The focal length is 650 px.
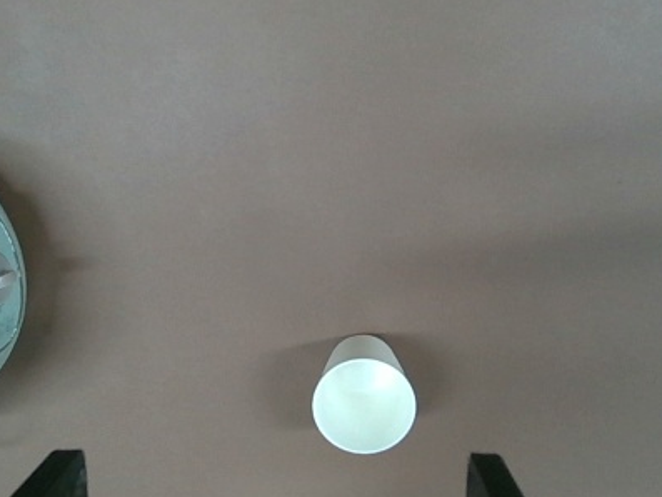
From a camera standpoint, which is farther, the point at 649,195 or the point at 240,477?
the point at 240,477

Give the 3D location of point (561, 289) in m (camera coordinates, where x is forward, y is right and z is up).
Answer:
(0.546, 0.193, -0.034)

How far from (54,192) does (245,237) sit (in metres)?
0.166

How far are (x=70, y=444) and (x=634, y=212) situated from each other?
20.97 inches

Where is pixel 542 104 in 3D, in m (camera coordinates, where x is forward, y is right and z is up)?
(0.515, 0.168, 0.115)

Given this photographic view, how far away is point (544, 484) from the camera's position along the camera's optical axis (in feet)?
1.915

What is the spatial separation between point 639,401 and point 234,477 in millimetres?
366

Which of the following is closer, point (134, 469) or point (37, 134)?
point (37, 134)

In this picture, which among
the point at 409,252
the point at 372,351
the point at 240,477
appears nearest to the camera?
the point at 372,351

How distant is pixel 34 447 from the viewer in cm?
58.8

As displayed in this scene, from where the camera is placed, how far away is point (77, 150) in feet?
1.740

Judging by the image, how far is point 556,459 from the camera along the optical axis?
578 mm

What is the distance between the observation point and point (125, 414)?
57.9 centimetres

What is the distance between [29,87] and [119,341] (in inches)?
8.90

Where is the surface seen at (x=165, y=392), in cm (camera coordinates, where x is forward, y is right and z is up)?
(57.4, -14.7, -12.9)

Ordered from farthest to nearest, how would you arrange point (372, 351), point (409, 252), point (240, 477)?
point (240, 477) → point (409, 252) → point (372, 351)

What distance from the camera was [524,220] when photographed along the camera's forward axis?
535 millimetres

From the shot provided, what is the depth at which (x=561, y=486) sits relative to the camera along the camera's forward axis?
58.4cm

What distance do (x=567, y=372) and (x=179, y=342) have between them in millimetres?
338

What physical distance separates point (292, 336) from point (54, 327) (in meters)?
0.211

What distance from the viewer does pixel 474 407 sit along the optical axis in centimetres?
57.0

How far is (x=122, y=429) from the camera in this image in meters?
0.582

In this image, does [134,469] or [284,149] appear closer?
[284,149]
